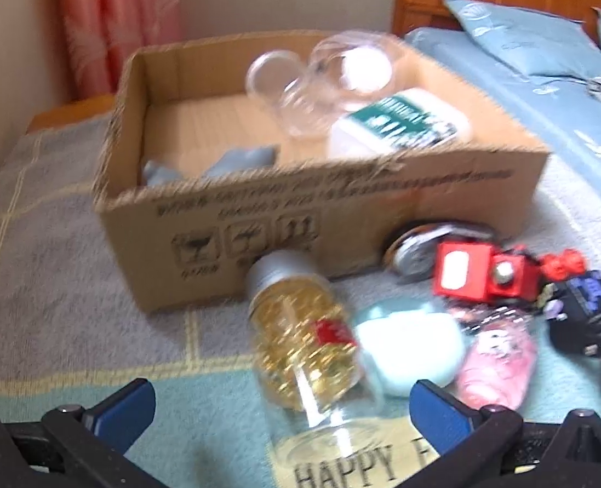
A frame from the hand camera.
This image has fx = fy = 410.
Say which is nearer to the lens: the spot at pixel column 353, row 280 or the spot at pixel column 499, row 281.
the spot at pixel column 499, row 281
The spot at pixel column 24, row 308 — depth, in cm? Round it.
20 cm
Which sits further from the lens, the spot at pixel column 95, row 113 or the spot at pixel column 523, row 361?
the spot at pixel column 95, row 113
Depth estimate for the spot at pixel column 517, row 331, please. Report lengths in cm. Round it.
17 cm
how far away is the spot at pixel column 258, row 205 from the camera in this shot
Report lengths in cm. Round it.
18 cm
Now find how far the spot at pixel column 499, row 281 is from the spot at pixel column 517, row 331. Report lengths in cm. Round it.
3 cm
